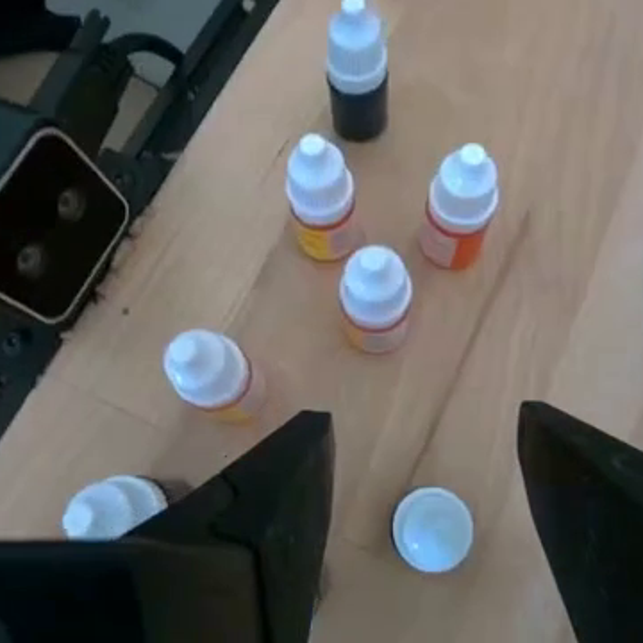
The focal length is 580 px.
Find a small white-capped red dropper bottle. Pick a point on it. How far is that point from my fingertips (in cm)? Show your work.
Where the fingertips would meet: at (428, 422), depth: about 10.9 cm
Small white-capped red dropper bottle: at (375, 292), depth: about 13.4 cm
Forward = object depth - fingertip depth = 13.4 - 10.9 = 2.5 cm
Right of the fingertips: about -1.0 cm
Down from the fingertips: about -2.6 cm
Distance = sqrt(forward^2 + right^2 + down^2) = sqrt(2.5^2 + (-1.0)^2 + (-2.6)^2) = 3.7 cm
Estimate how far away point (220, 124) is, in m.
0.196
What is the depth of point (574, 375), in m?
0.168
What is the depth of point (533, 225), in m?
0.183
